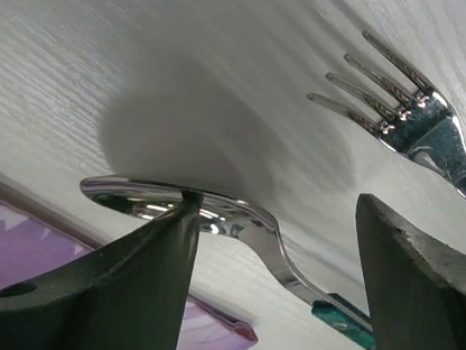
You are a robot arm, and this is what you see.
Query: If this image were displayed normally, would the fork @ x=420, y=128 show up on the right or left half? Answer in JSON.
Result: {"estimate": "right"}
Query: If a robot misplaced the fork @ x=420, y=128 onto the spoon @ x=225, y=217's location, which direction in the image fixes it, left or right? Answer in JSON.
Result: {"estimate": "right"}
Query: If the screen darkens row by row starting at the top, which of the spoon @ x=225, y=217 or the fork @ x=420, y=128 goes dark first? Answer in JSON.
Result: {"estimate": "the fork"}
